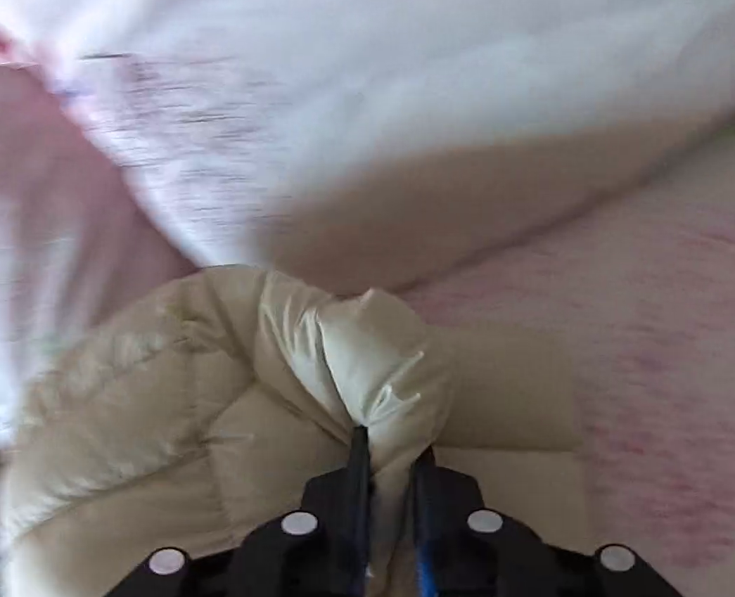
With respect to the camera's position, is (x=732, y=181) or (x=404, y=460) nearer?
(x=404, y=460)

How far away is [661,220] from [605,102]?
0.061m

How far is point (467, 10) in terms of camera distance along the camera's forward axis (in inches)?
5.33

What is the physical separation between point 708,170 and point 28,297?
0.405 metres

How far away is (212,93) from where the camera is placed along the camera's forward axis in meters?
0.184

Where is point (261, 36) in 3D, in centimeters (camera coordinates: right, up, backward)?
(-4.6, 11.3, -15.8)

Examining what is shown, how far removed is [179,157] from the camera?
0.227 m

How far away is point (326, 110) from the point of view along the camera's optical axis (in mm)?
178

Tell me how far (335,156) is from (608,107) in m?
0.125

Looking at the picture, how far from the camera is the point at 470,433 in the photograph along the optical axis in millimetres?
148

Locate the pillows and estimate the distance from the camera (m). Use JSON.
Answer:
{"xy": [392, 51], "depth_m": 0.154}

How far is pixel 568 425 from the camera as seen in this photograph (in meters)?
0.148

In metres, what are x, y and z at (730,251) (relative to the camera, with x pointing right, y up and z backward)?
(0.166, 0.027, -0.147)

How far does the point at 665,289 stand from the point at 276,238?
0.681ft

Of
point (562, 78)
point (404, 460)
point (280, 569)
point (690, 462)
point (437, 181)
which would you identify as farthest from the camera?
point (437, 181)

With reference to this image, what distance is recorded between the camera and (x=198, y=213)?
0.242 meters

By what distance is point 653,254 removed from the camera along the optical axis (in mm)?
163

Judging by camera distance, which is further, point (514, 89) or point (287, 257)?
point (287, 257)
